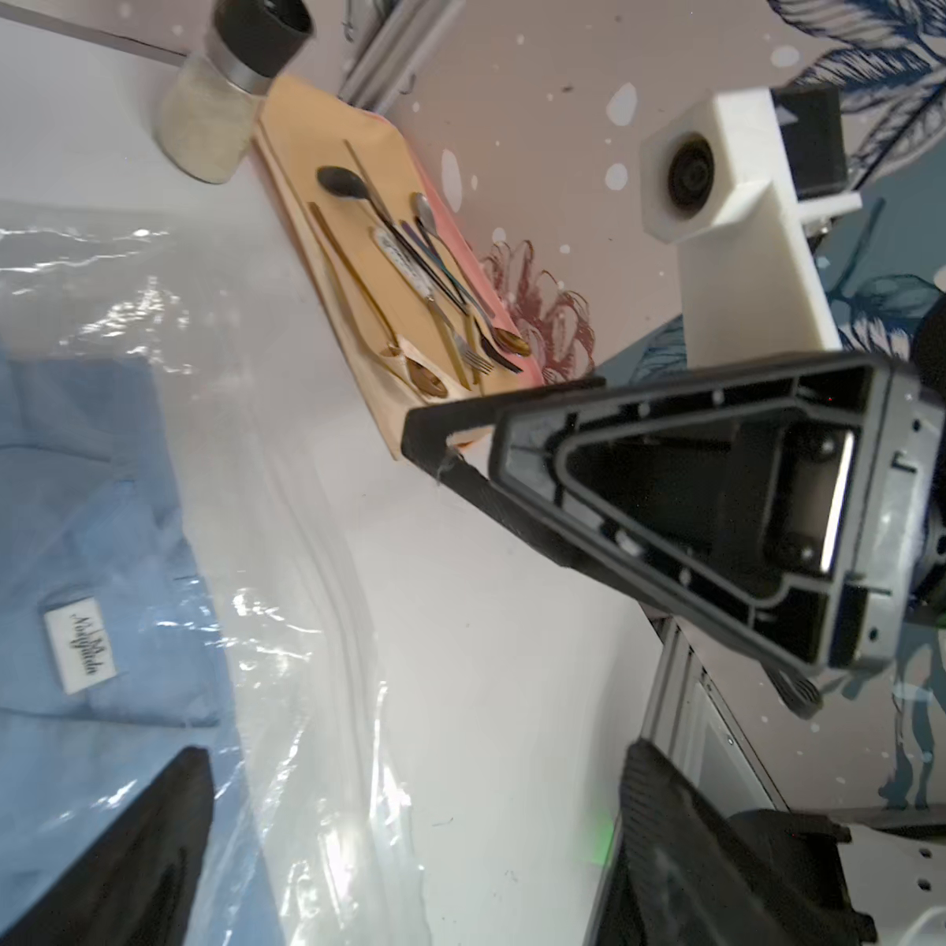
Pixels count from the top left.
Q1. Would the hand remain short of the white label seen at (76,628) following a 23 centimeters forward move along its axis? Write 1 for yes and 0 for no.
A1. 0

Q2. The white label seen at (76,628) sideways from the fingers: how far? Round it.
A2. left by 15 centimeters

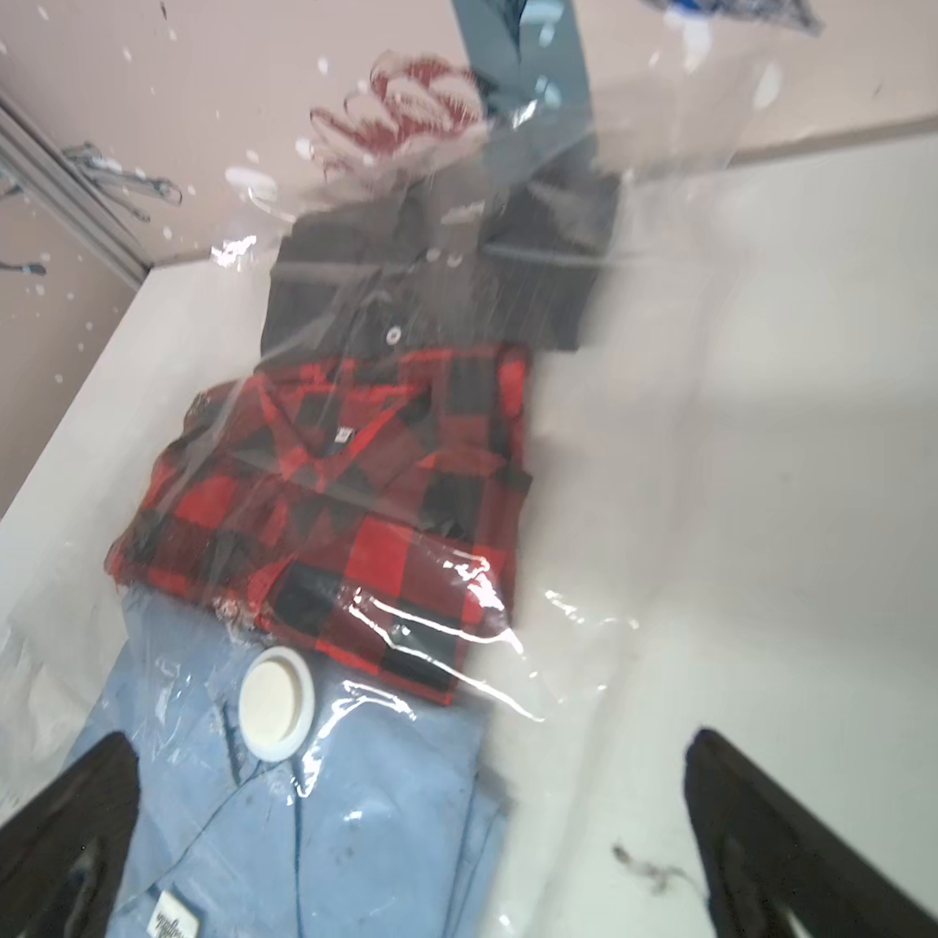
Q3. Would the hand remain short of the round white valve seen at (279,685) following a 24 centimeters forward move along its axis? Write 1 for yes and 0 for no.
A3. 0

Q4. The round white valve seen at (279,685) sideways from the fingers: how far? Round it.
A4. left by 7 centimeters

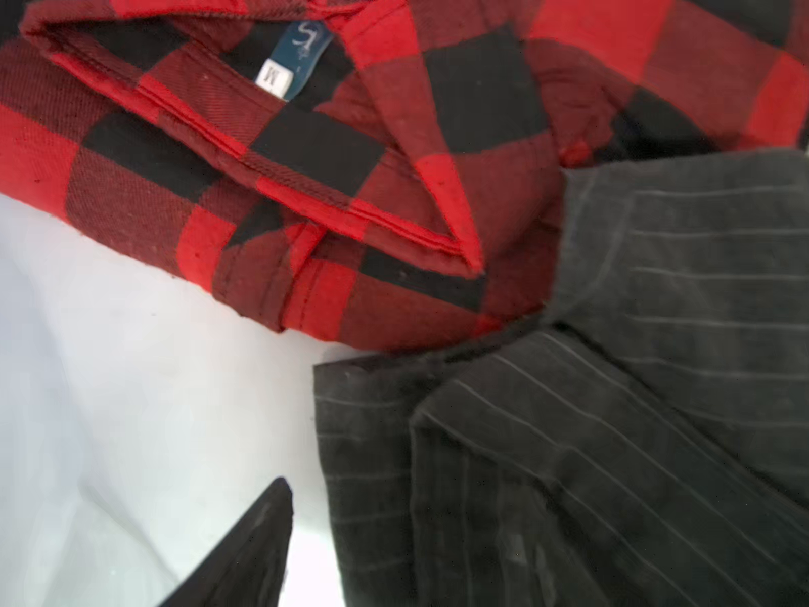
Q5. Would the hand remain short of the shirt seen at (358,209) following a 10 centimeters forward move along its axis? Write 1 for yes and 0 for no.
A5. 0

